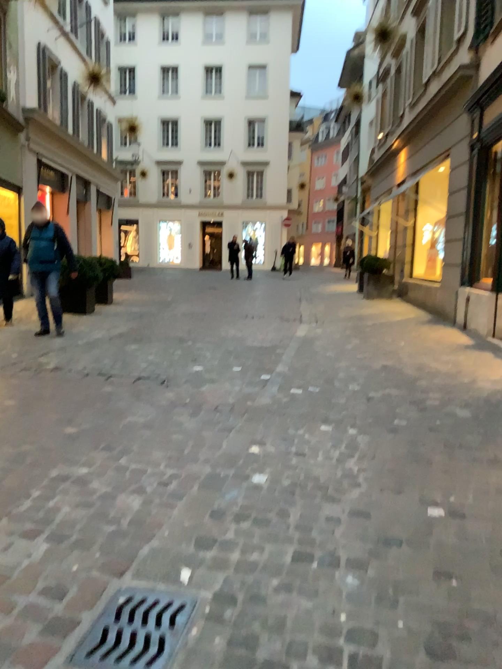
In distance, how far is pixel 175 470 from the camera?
3.19 m

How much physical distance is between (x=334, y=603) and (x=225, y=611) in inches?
15.9

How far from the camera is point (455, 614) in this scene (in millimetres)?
1965

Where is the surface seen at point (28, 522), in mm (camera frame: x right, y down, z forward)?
(-1021, 903, 2557)

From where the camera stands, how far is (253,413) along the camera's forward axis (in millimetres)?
4328

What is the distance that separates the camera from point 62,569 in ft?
7.19

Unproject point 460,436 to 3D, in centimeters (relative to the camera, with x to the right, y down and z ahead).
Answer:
(149, 77, 392)

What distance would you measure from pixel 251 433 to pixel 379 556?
161cm

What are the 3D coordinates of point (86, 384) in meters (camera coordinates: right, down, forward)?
(-1.47, 0.51, 4.97)

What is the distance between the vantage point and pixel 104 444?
357 cm

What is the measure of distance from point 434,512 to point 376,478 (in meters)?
0.47

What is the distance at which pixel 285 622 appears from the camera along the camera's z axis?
1921 mm

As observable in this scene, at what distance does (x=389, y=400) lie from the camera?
4.76m

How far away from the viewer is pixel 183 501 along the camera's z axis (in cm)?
281

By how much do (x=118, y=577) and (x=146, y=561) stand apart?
0.15 meters

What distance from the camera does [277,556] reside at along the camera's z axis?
7.66ft
